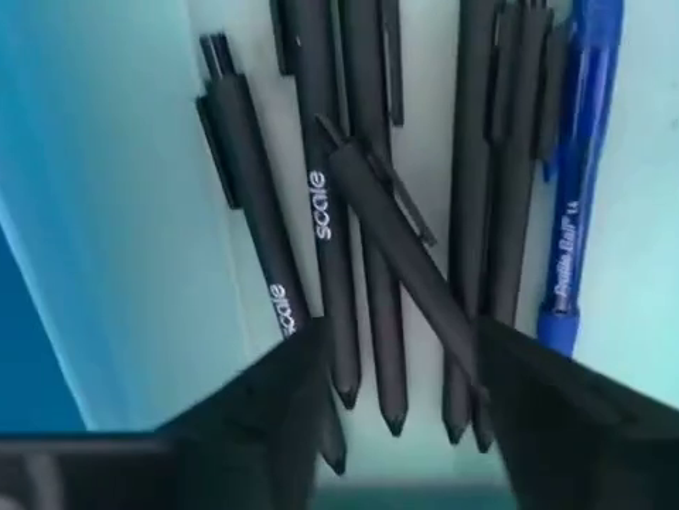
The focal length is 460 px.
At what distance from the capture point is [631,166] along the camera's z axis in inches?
4.66

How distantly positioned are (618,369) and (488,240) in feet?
0.223

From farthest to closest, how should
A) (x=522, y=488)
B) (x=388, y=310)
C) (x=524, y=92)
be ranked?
1. (x=388, y=310)
2. (x=524, y=92)
3. (x=522, y=488)

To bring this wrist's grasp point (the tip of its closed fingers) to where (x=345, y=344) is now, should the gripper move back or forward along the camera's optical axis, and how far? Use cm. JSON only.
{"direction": "forward", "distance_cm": 2.9}

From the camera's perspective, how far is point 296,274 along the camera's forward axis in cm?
13.4

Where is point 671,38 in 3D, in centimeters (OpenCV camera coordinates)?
(8.0, -5.2, 10.6)

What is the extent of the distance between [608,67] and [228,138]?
93 mm

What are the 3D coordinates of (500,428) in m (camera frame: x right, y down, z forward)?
(0.032, 0.034, 0.088)

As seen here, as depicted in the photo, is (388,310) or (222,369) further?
(222,369)

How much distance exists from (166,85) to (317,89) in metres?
0.040

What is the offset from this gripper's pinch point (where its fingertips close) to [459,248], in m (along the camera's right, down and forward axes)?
(0.017, -0.022, 0.015)

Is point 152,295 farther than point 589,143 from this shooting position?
Yes

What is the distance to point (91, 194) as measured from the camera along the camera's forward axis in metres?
0.132

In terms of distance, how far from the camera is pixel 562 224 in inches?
4.67

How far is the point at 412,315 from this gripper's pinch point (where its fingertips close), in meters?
0.033

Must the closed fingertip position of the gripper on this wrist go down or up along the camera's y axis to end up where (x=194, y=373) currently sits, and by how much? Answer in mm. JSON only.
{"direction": "down", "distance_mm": 20}

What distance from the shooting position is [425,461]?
0.163m

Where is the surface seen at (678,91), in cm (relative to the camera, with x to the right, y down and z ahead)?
(8.5, -4.1, 11.0)

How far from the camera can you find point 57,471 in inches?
1.43

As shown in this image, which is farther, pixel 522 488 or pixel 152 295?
pixel 152 295

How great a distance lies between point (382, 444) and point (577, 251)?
9.3 centimetres

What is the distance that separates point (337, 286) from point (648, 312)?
9.6 centimetres

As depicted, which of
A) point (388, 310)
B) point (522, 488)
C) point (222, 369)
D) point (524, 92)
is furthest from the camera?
point (222, 369)

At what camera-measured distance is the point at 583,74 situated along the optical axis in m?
0.103

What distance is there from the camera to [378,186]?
115mm

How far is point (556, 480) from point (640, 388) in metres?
0.104

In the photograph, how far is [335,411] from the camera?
6.10 inches
